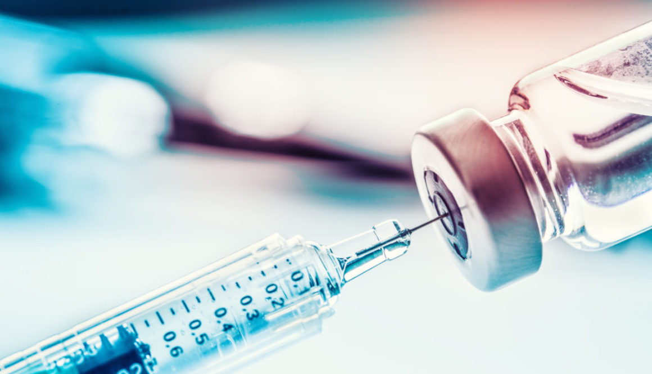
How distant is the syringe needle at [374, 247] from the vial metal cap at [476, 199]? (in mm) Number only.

15

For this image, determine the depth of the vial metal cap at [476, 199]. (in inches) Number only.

2.8

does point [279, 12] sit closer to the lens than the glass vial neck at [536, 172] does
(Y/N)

N

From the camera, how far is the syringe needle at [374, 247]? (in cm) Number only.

8.2

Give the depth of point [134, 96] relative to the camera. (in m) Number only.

0.106

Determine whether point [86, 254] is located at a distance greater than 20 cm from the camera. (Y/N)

N

